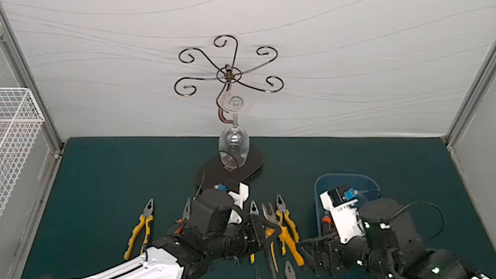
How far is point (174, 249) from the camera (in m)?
0.67
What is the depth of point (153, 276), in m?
0.57
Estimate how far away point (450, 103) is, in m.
1.19
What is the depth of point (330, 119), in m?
1.24
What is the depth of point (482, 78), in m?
1.09
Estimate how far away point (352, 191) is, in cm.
67.2
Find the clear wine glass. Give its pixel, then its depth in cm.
(233, 146), 98.2 cm
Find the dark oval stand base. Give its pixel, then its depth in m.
(254, 159), 1.166 m
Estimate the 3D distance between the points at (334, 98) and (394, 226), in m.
0.71
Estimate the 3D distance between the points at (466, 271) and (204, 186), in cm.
70.4
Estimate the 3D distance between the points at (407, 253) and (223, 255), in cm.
30.6
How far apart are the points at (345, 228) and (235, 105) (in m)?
0.34
